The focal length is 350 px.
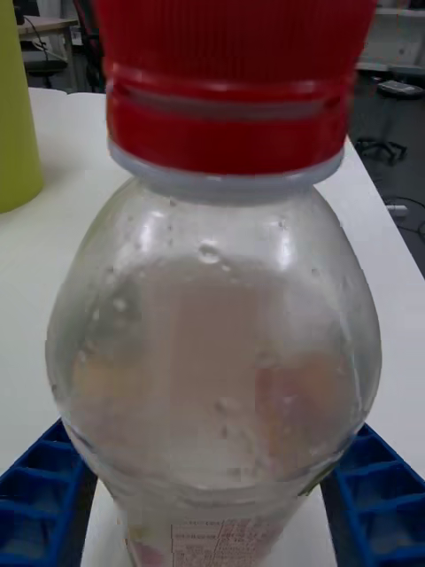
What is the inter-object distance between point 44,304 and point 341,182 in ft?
1.36

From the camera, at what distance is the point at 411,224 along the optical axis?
2099 mm

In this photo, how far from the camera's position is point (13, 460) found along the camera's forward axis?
0.19 meters

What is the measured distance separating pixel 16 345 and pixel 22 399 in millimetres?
48

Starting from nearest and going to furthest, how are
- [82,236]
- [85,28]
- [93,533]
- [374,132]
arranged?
[93,533] → [82,236] → [85,28] → [374,132]

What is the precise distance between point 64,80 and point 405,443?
11.830ft

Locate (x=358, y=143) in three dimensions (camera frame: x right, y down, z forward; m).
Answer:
(1.270, -1.222, 2.989)

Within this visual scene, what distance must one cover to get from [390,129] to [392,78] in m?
0.71

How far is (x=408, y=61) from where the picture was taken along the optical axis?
3542 millimetres

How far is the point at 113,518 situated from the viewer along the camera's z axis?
17.4 cm

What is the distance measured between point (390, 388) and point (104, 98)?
2.575 feet

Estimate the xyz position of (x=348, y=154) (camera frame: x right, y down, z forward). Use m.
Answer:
(0.227, -0.217, 0.574)

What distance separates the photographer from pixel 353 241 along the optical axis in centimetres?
37.9

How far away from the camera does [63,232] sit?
363 mm

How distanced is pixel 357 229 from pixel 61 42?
333.7 cm

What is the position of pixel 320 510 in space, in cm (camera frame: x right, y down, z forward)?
(5.7, 11.9, 18.2)

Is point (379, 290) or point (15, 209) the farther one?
point (15, 209)

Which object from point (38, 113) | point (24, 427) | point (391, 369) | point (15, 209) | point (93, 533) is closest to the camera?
point (93, 533)

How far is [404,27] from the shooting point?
11.064 ft

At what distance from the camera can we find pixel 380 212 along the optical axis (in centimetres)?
43.0

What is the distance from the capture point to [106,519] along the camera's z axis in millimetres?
174

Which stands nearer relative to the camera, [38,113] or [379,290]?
[379,290]
